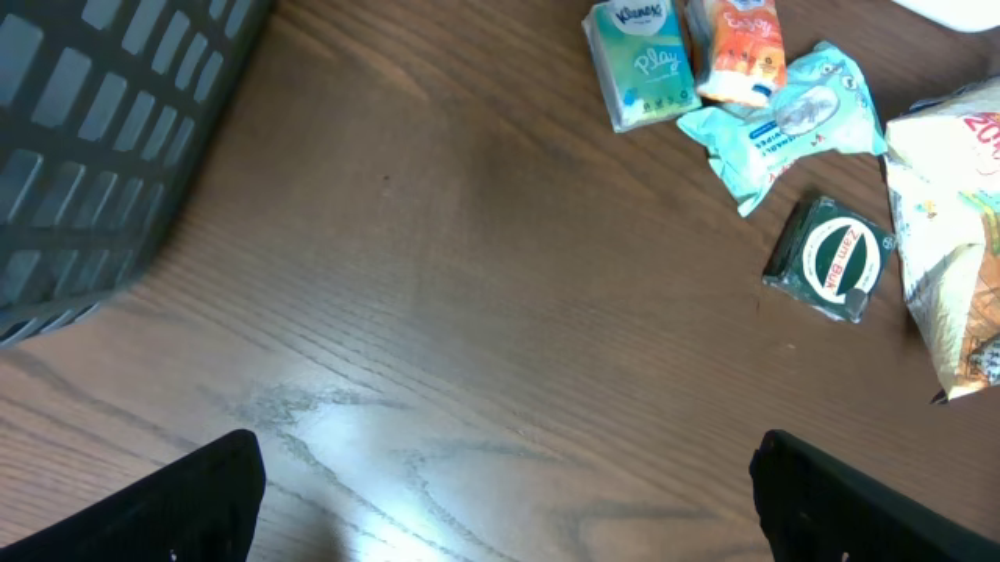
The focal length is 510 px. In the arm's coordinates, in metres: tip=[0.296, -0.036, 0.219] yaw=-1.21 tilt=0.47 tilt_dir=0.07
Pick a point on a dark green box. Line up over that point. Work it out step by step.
Dark green box: pixel (835, 248)
Where the gripper would land: (450, 332)
Offset right in the picture ≈ 0.245 m
Offset up in the picture ≈ 0.056 m
Picture right, in the arm's axes = (cos(yaw), sin(yaw)) = (cos(-1.21), sin(-1.21)) = (0.353, -0.936)
Picture up, in the arm's axes = (-sin(yaw), cos(yaw)) = (0.936, 0.353)
Move = offset right * picture right + offset up * picture up = 0.245 * (0.353, -0.936) + 0.056 * (0.936, 0.353) = (0.139, -0.210) m
Goal = tip + move = (0.296, -0.036) + (0.139, -0.210) = (0.435, -0.246) m
Length of the move = sqrt(0.139^2 + (-0.210)^2) = 0.252 m
Lined up to begin with (within 0.02 m)? 0.252 >= 0.02, so no
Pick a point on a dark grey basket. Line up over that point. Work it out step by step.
Dark grey basket: pixel (119, 67)
Where the gripper would land: (450, 332)
Offset right in the picture ≈ -0.125 m
Offset up in the picture ≈ 0.109 m
Picture right, in the arm's axes = (cos(yaw), sin(yaw)) = (cos(-1.21), sin(-1.21)) = (0.353, -0.936)
Picture up, in the arm's axes = (-sin(yaw), cos(yaw)) = (0.936, 0.353)
Move = offset right * picture right + offset up * picture up = -0.125 * (0.353, -0.936) + 0.109 * (0.936, 0.353) = (0.058, 0.155) m
Goal = tip + move = (0.296, -0.036) + (0.058, 0.155) = (0.354, 0.119) m
Length of the move = sqrt(0.058^2 + 0.155^2) = 0.165 m
Lined up to begin with (within 0.02 m)? 0.165 >= 0.02, so no
